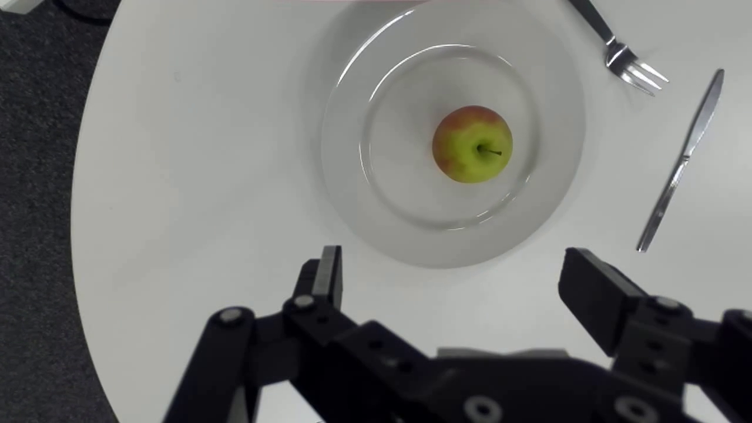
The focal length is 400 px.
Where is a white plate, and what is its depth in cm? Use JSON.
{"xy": [353, 147], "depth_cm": 37.6}
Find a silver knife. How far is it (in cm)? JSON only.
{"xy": [685, 158], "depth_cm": 44.0}
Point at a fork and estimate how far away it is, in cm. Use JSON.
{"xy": [622, 56], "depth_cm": 39.1}
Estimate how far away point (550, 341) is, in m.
0.497
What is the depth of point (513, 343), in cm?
49.3
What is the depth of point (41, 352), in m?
1.256
